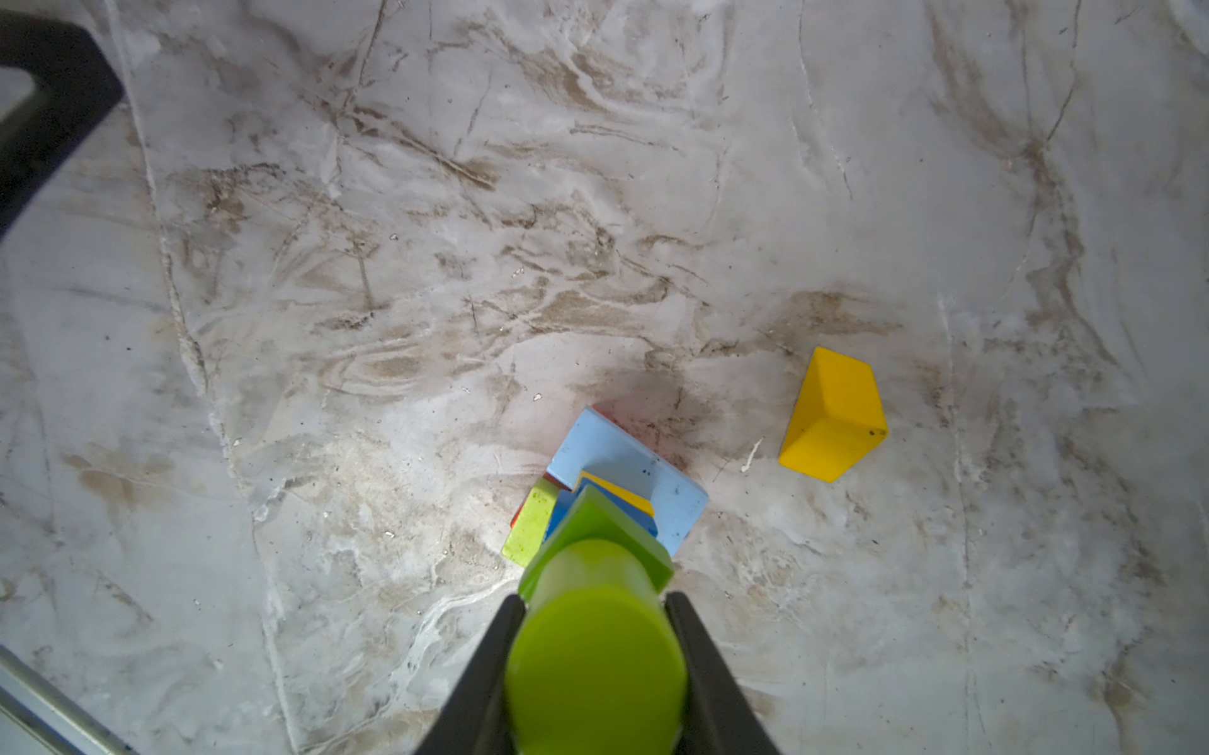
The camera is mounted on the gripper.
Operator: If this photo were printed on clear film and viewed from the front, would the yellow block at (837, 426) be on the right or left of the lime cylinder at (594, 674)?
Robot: right
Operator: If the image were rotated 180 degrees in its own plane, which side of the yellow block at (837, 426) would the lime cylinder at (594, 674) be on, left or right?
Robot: right
